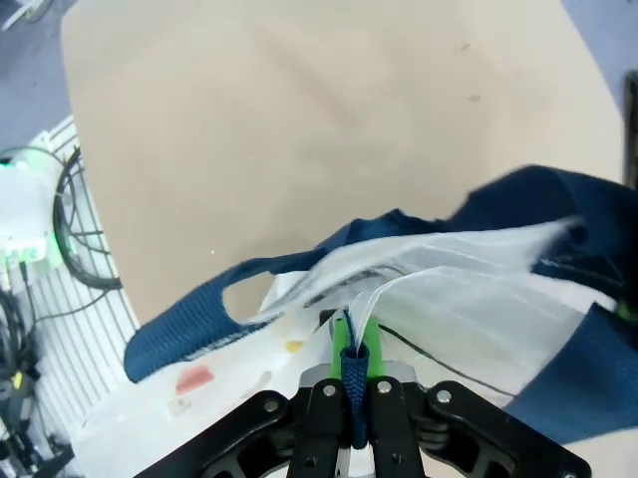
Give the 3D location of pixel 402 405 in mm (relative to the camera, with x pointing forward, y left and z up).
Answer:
(90, -22, -43)

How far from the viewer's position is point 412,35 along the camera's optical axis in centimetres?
31.6

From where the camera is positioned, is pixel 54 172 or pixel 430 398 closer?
pixel 430 398

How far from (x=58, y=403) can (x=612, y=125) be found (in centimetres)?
98.5

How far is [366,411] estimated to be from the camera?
0.322ft

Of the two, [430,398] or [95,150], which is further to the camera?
[95,150]

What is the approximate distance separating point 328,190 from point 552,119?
253mm

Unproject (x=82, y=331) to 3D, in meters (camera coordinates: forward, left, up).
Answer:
(0.502, 0.398, -0.143)

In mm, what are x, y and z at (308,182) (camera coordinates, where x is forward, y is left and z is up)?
(328, 10, 58)

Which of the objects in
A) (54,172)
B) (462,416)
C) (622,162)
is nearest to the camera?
(462,416)

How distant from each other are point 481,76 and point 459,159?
0.317 feet

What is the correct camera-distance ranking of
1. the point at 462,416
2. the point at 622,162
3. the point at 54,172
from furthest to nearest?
the point at 54,172, the point at 622,162, the point at 462,416

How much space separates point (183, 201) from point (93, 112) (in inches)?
6.64

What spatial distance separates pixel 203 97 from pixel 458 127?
0.829ft

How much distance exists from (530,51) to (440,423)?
0.396 meters

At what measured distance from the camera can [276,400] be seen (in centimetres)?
9.3

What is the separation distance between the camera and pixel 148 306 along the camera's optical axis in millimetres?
344

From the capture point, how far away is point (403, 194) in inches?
12.74

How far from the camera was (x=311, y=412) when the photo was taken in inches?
3.50

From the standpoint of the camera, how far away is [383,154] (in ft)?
1.060

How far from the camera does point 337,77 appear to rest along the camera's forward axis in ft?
1.057

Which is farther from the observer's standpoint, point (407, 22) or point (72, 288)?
point (72, 288)

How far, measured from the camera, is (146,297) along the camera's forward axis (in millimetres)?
344
